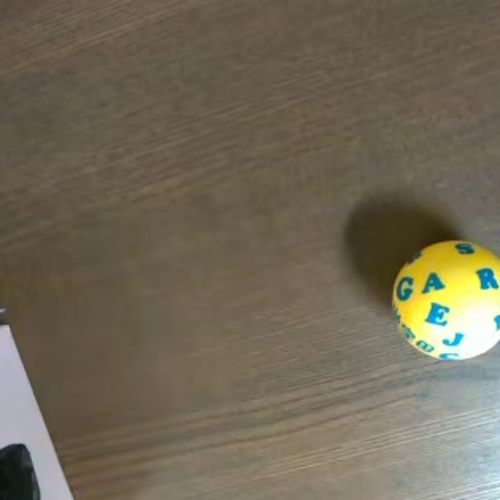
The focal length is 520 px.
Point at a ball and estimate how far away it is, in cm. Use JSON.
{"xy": [456, 296], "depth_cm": 26.1}
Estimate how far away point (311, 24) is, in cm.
30.6
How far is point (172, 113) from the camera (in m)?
0.320
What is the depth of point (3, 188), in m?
0.334
